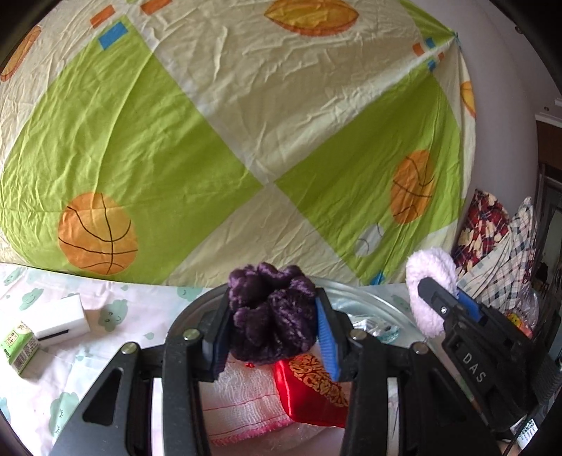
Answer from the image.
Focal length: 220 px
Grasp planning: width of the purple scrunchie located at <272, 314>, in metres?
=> 0.043
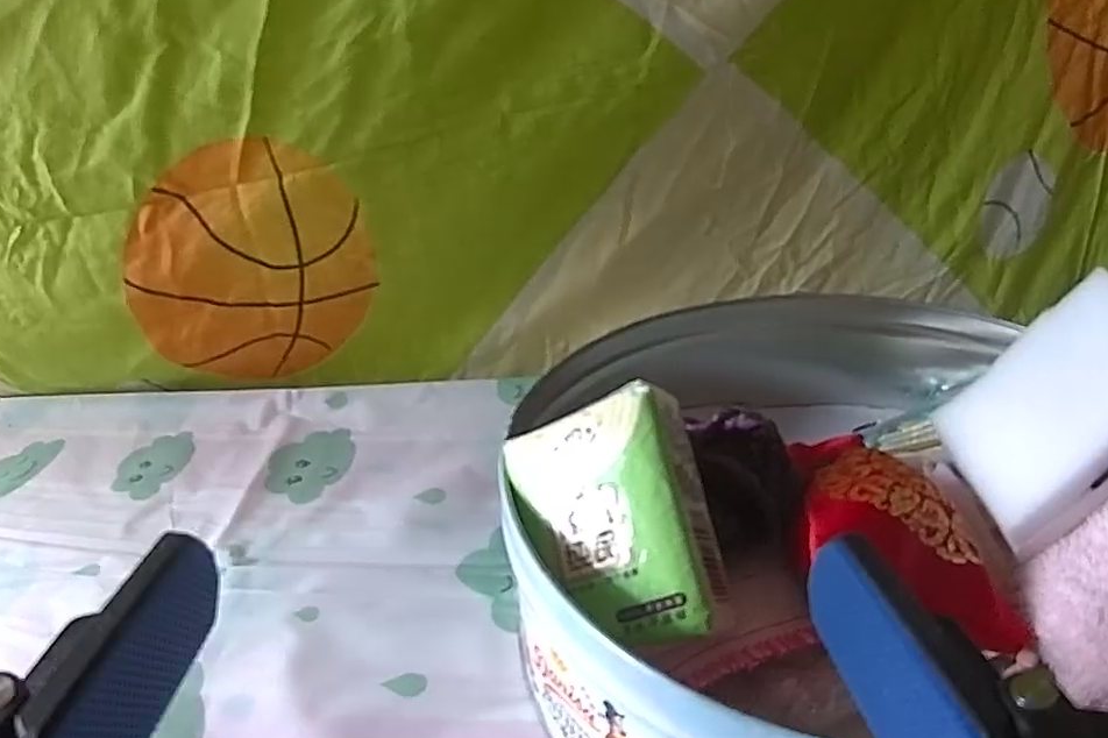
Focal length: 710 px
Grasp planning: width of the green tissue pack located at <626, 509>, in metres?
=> 0.047
